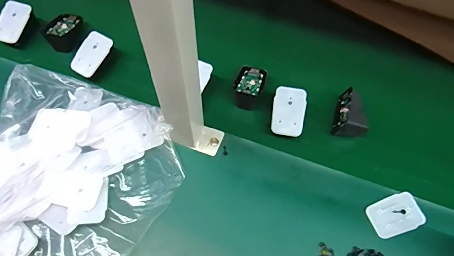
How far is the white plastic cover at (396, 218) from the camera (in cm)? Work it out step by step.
Edge pixels: (372, 226), (418, 205)
True size: about 6.4 cm
Size in the image = sqrt((418 - 372)^2 + (226 - 205)^2) = 51 px
Focal length: about 330 px
Depth = focal length * true size / size in the image = 330 * 6.4 / 51 = 41.4 cm
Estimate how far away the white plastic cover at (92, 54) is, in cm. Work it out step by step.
Edge pixels: (104, 34), (79, 74)
True size: about 7.1 cm
Size in the image = sqrt((104 - 79)^2 + (74 - 34)^2) = 47 px
Depth = focal length * true size / size in the image = 330 * 7.1 / 47 = 49.9 cm
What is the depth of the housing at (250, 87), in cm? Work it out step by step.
Edge pixels: (254, 67), (242, 109)
True size: about 6.6 cm
Size in the image = sqrt((254 - 242)^2 + (109 - 67)^2) = 44 px
Depth = focal length * true size / size in the image = 330 * 6.6 / 44 = 49.5 cm
